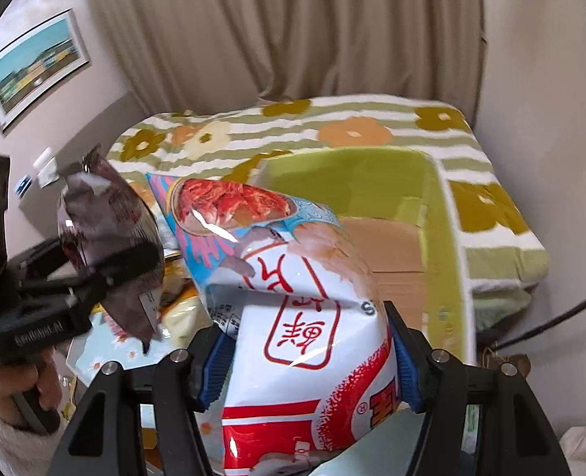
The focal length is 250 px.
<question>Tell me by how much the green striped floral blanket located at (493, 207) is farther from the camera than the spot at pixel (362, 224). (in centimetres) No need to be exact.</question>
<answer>Approximately 9 centimeters</answer>
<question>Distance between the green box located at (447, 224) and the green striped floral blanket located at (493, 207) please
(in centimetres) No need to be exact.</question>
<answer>Approximately 43 centimeters</answer>
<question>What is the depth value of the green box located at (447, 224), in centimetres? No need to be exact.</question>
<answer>Approximately 23 centimeters</answer>
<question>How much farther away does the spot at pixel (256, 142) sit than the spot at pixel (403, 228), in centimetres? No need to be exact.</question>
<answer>Approximately 66 centimeters</answer>
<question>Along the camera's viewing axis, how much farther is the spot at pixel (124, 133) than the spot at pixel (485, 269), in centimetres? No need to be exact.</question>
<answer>Approximately 81 centimeters</answer>
